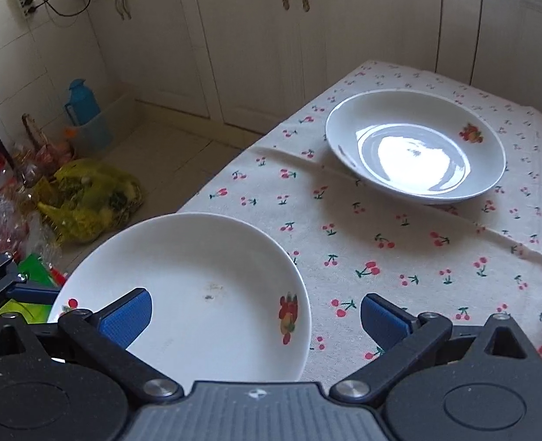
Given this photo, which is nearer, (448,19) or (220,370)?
(220,370)

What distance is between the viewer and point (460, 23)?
0.51 metres

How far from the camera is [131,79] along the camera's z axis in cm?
142.0

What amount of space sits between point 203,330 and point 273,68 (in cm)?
88.6

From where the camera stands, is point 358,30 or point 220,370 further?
point 358,30

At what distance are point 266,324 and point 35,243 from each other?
0.86 meters

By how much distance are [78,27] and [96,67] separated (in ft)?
0.84

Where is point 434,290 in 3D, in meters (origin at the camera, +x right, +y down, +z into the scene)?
(0.115, 0.049, 0.206)

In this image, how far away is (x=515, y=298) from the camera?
0.610 feet

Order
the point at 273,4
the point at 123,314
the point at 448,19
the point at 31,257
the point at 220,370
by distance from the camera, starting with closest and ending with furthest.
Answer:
1. the point at 123,314
2. the point at 220,370
3. the point at 448,19
4. the point at 31,257
5. the point at 273,4

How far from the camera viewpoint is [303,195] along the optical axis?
11.21 inches

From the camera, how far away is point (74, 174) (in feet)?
3.19

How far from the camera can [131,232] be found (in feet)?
0.77

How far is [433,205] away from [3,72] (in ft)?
5.63

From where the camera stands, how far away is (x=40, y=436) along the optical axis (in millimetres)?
34

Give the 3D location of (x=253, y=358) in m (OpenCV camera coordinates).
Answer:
(-0.010, 0.084, 0.186)

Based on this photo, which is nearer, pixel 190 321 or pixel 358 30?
pixel 190 321

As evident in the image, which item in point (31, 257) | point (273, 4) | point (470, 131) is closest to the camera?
point (470, 131)

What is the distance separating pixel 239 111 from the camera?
1145mm

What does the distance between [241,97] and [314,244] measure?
3.149ft

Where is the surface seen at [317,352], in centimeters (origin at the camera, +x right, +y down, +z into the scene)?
(2.9, 8.2, 18.9)

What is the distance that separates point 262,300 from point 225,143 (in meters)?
1.19

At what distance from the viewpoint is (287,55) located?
852 mm
